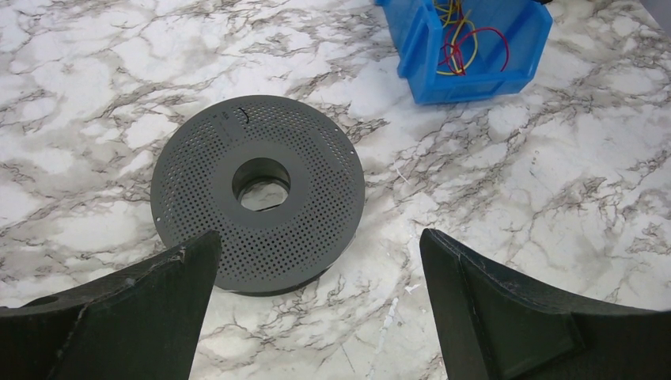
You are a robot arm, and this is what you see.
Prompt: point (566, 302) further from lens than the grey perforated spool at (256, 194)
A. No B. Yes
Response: A.

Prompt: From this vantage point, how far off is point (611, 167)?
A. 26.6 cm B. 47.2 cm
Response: B.

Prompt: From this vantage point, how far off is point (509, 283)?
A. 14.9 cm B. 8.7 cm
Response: B.

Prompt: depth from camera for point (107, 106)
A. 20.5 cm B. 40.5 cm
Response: B.

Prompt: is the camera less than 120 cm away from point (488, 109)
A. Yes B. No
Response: A.

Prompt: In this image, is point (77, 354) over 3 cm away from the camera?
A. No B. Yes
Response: B.

